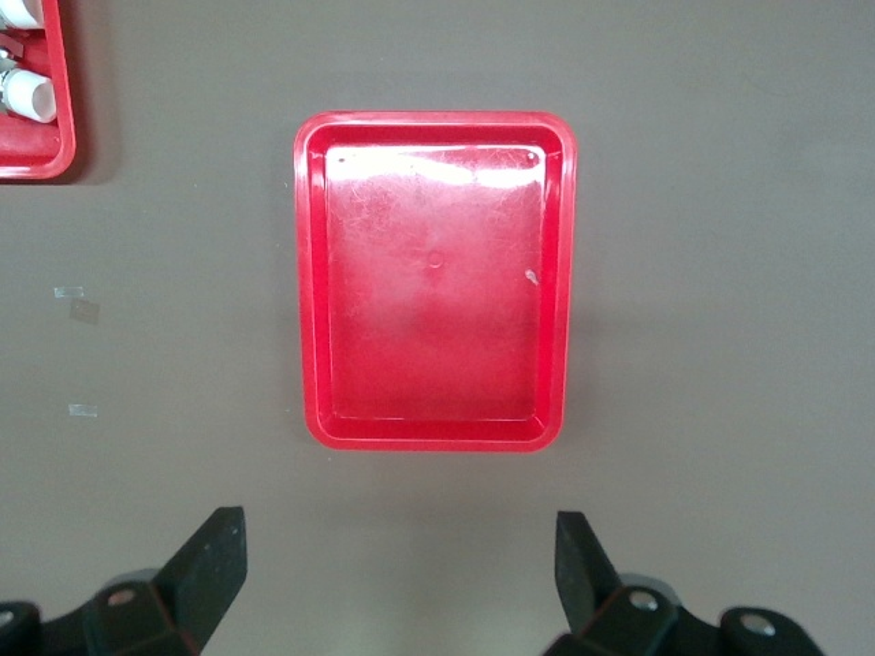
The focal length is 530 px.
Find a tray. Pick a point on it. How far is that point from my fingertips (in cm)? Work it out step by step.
Where the fingertips would meet: pixel (406, 522), depth ~ 16.4 cm
Tray: pixel (435, 215), depth ~ 52.8 cm
Ahead = object depth - fingertip depth = 52.8 - 16.4 = 36.4 cm
Right of the fingertips ~ 0.5 cm
Down from the fingertips ~ -17.4 cm
Total distance = sqrt(ahead**2 + right**2 + down**2) = sqrt(36.4**2 + 0.5**2 + (-17.4)**2) = 40.3 cm
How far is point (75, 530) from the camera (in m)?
0.608
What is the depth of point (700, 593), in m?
0.603
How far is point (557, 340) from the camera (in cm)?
52.1
